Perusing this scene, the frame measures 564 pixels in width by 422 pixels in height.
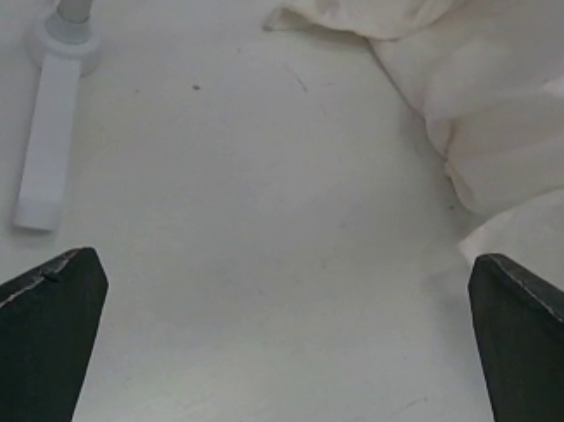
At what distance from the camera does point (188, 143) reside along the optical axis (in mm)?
575

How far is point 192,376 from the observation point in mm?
469

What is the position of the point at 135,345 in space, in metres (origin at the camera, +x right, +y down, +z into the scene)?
(-0.099, 0.091, 0.466)

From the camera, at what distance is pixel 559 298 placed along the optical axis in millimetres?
113

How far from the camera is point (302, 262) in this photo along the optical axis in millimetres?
554

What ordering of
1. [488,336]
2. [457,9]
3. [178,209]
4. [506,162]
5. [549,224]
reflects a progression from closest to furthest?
1. [488,336]
2. [549,224]
3. [178,209]
4. [506,162]
5. [457,9]

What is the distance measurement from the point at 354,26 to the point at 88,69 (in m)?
0.29

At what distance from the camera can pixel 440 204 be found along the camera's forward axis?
65.2cm

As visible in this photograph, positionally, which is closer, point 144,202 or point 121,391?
point 121,391

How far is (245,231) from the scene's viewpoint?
54.8 cm

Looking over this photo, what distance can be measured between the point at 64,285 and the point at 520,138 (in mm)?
495

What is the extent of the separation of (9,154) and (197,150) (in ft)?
0.48

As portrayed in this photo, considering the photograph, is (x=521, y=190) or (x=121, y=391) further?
(x=521, y=190)

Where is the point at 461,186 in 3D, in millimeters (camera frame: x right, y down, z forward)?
(171, -23, 637)

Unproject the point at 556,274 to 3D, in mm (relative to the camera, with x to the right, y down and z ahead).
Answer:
(205, 47, 498)

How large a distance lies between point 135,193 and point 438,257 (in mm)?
276

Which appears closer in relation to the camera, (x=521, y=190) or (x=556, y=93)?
(x=556, y=93)

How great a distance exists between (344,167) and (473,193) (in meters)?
0.12

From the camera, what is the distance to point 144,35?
24.47 inches

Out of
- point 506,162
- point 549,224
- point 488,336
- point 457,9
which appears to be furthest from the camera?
point 457,9

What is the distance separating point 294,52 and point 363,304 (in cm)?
27.8

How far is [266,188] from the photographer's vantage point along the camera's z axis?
581 millimetres

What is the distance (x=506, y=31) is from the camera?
26.69 inches
